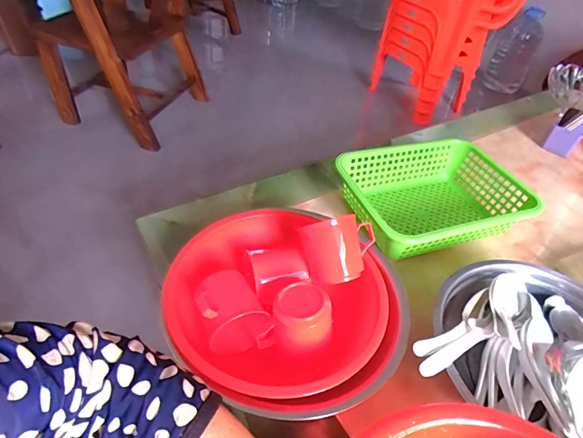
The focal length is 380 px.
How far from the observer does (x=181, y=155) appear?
5.187ft

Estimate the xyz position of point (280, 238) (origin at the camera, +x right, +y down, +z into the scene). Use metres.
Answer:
(-0.016, 0.027, 0.543)

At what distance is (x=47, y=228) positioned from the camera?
151.7 cm

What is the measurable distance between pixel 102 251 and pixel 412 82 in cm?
195.8

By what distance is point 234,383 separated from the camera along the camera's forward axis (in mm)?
361

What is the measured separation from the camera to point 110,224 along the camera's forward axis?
1504mm

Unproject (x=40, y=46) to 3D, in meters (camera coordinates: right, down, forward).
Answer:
(-0.939, -0.646, 1.410)

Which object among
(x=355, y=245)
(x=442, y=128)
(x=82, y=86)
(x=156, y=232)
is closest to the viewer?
(x=355, y=245)

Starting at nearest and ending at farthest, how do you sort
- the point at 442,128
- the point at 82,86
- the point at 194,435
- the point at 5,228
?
1. the point at 194,435
2. the point at 442,128
3. the point at 5,228
4. the point at 82,86

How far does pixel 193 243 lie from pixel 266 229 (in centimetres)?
10.6

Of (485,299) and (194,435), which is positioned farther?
(485,299)

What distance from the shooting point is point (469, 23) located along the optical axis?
169.2 cm

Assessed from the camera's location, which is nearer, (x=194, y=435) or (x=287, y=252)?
(x=194, y=435)

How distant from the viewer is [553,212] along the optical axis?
70.7 centimetres

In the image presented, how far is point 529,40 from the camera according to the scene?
2259 mm

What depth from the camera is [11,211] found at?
1467mm

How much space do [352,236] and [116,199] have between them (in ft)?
4.12

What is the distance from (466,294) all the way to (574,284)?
0.440 feet

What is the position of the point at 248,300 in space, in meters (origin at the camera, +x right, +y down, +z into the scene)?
(-0.049, 0.093, 0.431)

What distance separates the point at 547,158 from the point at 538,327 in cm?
58.6

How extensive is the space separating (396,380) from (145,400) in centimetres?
33.5

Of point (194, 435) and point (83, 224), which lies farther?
point (83, 224)

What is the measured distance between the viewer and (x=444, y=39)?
1802mm
